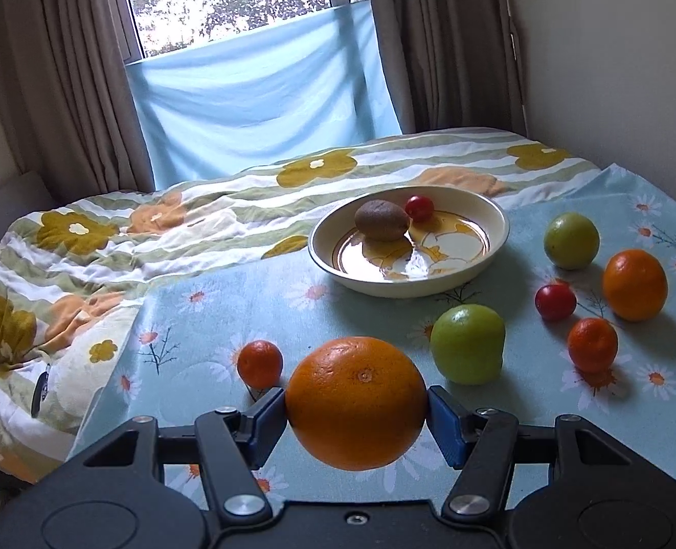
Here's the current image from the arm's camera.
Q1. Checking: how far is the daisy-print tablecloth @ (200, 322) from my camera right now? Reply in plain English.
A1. Measured from the camera, the daisy-print tablecloth @ (200, 322) is 0.374 metres away.

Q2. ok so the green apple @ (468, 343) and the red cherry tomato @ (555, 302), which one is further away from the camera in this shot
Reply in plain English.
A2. Of the green apple @ (468, 343) and the red cherry tomato @ (555, 302), the one sitting further away is the red cherry tomato.

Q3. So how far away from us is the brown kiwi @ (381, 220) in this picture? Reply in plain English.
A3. The picture puts the brown kiwi @ (381, 220) at a depth of 0.391 metres.

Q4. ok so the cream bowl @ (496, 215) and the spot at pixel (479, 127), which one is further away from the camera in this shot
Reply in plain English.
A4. Measured from the camera, the farther of the cream bowl @ (496, 215) and the spot at pixel (479, 127) is the spot at pixel (479, 127).

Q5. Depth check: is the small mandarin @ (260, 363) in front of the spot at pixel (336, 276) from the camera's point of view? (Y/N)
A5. Y

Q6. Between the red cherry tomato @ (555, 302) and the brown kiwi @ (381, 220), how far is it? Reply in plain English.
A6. Measured in 3D, the distance from the brown kiwi @ (381, 220) to the red cherry tomato @ (555, 302) is 0.194 metres.

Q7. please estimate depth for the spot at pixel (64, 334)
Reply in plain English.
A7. The depth at the spot at pixel (64, 334) is 0.760 metres.

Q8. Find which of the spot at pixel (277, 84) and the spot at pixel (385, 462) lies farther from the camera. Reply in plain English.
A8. Of the spot at pixel (277, 84) and the spot at pixel (385, 462), the more remote from the camera is the spot at pixel (277, 84).

